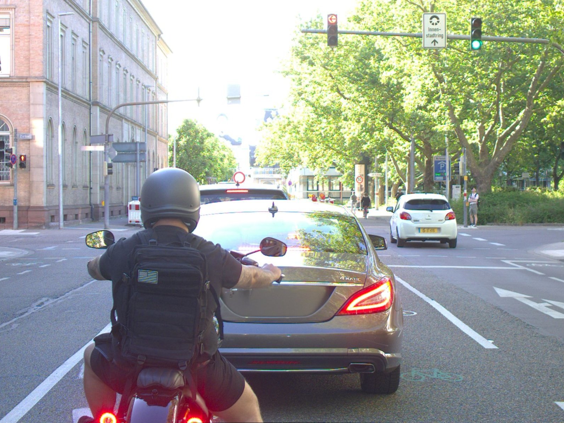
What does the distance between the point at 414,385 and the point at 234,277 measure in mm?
4749

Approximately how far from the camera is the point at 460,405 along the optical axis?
8.74m

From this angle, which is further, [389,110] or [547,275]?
[389,110]

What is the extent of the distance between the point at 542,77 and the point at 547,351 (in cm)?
4701

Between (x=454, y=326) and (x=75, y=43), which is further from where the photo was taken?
(x=75, y=43)

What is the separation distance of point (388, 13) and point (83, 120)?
14707 millimetres

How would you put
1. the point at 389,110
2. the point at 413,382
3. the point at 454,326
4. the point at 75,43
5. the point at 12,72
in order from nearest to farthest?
the point at 413,382
the point at 454,326
the point at 12,72
the point at 75,43
the point at 389,110

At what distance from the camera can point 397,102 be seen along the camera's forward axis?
6961cm

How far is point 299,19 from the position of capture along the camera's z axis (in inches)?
2959

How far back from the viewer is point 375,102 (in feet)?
230

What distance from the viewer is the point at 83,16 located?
5520 centimetres

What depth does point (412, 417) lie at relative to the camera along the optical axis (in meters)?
8.16

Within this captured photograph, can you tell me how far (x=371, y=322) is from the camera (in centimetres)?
800

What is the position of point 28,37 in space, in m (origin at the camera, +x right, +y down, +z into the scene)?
(-10.15, -6.93, 48.30)

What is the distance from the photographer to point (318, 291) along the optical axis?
26.2 ft

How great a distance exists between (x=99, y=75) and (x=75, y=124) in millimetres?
7352

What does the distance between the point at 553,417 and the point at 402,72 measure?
5302 centimetres

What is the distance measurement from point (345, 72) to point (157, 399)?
71.6m

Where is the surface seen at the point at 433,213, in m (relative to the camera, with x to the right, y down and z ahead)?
(4.03, 0.04, 32.08)

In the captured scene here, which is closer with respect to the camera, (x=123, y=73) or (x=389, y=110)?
(x=123, y=73)

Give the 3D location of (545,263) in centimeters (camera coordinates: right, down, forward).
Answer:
(574, 113, 2633)

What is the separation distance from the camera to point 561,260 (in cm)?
2775

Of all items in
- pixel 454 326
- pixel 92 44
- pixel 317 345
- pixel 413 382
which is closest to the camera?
pixel 317 345
